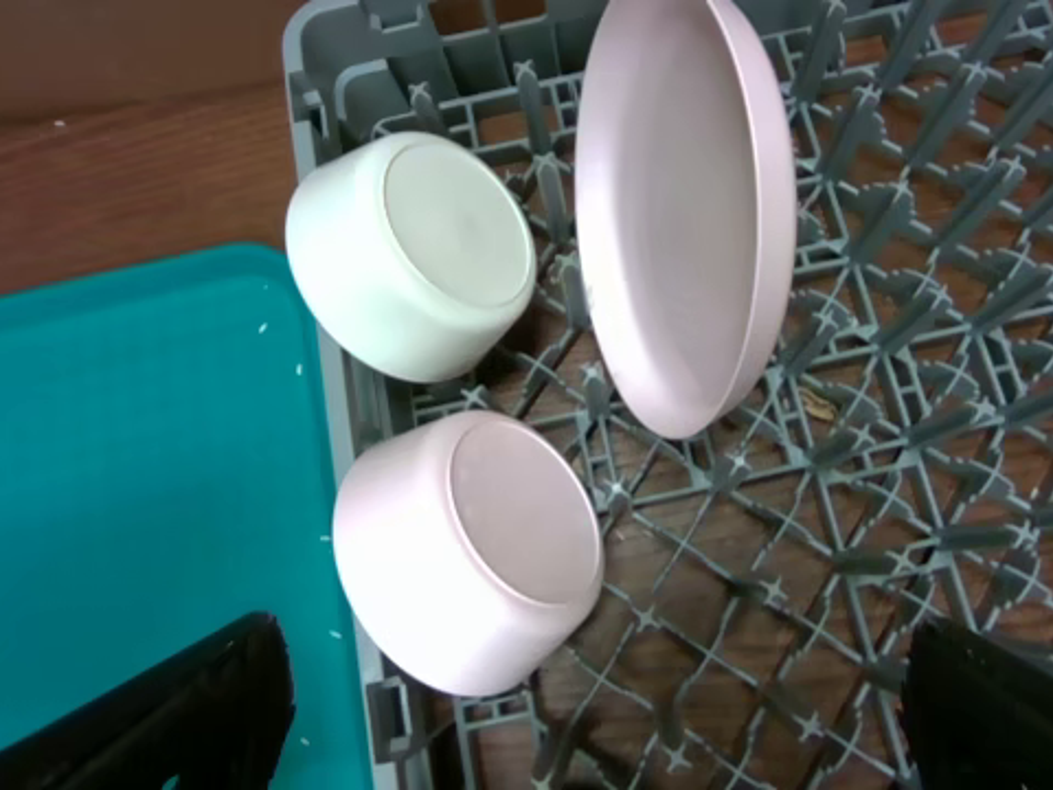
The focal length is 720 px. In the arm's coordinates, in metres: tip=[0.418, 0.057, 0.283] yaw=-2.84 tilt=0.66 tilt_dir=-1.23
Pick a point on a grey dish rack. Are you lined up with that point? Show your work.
Grey dish rack: at (1003, 459)
Where the gripper would land if it went straight down: (613, 583)
Offset right in the picture ≈ 0.205 m
Offset up in the picture ≈ 0.063 m
Picture right, in the arm's axes = (cos(yaw), sin(yaw)) = (cos(-2.84), sin(-2.84)) = (-0.955, -0.297)
Picture up, in the arm's axes = (-sin(yaw), cos(yaw)) = (0.297, -0.955)
Move = offset right * picture right + offset up * picture up = 0.205 * (-0.955, -0.297) + 0.063 * (0.297, -0.955) = (-0.177, -0.121) m
New position = tip + move = (0.418, 0.057) + (-0.177, -0.121) = (0.241, -0.064) m
Distance to move = sqrt((-0.177)^2 + (-0.121)^2) = 0.214 m
Lined up (within 0.02 m)? 0.214 >= 0.02, so no
